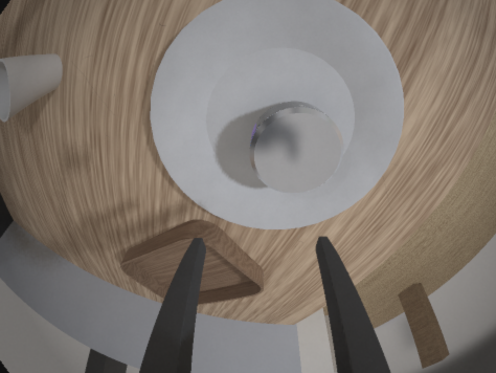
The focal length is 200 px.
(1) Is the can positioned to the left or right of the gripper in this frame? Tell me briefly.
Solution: Confirmed: right.
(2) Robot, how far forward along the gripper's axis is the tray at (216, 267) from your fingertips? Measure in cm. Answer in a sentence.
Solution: It's 9.5 cm.
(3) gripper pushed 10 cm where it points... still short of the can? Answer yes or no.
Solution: no
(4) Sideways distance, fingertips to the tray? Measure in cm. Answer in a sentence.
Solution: That's 8.4 cm to the left.
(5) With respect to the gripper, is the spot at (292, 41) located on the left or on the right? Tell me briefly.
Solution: Right, judging by the image.
